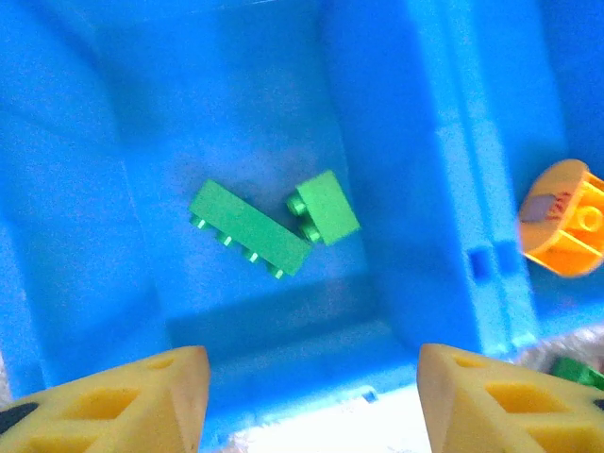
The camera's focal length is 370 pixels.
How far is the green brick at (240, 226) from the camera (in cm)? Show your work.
Physical size ≈ 6.3 cm
Edge pixels: (195, 198), (300, 265)
Size in pixels = √((300 - 195)² + (265 - 198)²) = 125 px
Distance from the camera = focal length × physical size / size in pixels = 370 × 6.3 / 125 = 18.6 cm
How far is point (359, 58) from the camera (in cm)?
17.1
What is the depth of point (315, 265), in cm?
22.6
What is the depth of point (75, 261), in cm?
13.5
